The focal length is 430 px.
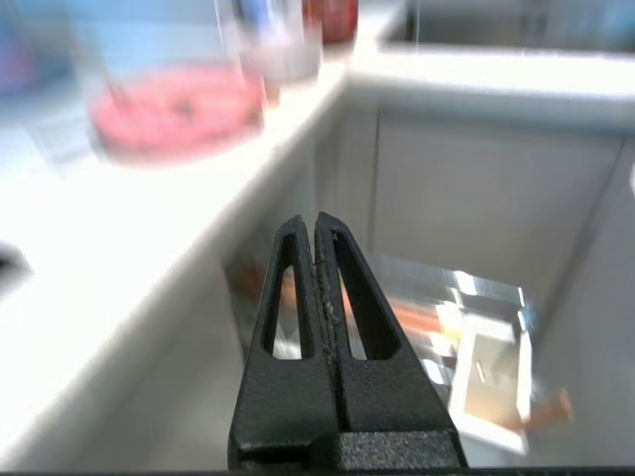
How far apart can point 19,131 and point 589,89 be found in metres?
0.69

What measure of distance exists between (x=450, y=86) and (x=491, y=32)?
469 millimetres

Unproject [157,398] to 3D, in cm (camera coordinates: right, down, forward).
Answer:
(-14.4, 14.5, 37.4)

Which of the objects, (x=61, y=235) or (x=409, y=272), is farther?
(x=409, y=272)

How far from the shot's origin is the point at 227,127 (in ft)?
1.49

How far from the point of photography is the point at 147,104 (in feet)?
1.62

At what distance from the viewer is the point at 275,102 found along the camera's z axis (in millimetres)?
521

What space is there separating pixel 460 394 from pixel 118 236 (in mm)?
419

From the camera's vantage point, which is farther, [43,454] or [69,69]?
[69,69]

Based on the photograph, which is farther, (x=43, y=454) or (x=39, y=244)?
(x=39, y=244)

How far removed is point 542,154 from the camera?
24.26 inches

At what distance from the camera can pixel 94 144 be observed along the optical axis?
0.46m

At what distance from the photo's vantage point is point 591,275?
61.9cm

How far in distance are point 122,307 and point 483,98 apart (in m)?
0.52

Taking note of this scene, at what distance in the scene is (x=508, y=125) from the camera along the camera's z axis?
1.997ft

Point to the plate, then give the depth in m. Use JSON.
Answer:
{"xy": [178, 112], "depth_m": 0.477}

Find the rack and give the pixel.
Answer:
(448,311)

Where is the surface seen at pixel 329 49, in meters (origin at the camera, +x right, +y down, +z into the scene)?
(0.017, -0.290, 0.667)

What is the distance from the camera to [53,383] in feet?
0.76
